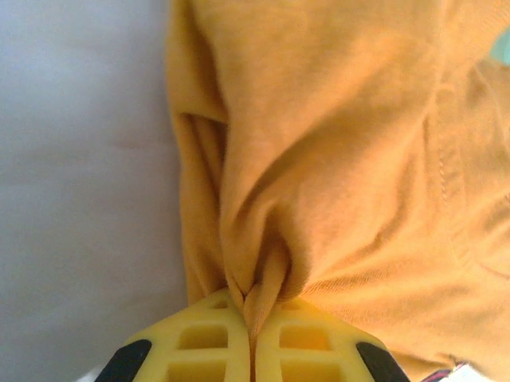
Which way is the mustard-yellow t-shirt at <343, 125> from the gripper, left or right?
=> right
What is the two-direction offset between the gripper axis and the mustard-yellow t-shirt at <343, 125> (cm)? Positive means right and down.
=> [3.3, -4.4]
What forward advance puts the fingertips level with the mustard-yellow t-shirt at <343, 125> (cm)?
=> 4.6
